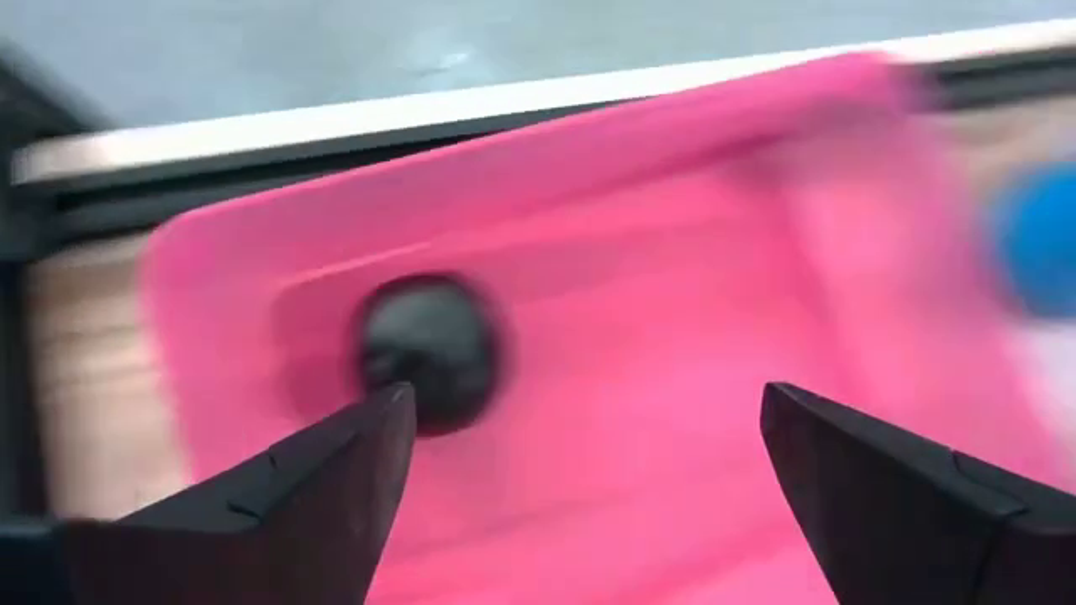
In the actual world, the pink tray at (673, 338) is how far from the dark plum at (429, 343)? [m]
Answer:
0.11
